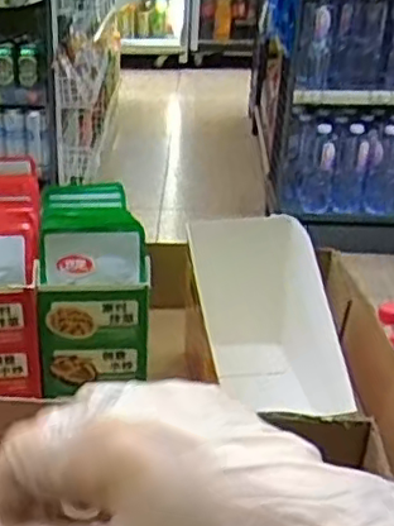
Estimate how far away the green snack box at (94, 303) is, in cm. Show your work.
Edge pixels: (87, 184), (97, 381)
Actual size: about 14.9 cm
Size in pixels = sqrt((97 - 87)^2 + (381 - 184)^2) = 197 px
Focal length: about 750 px
Depth = focal length * actual size / size in pixels = 750 * 14.9 / 197 = 56.7 cm
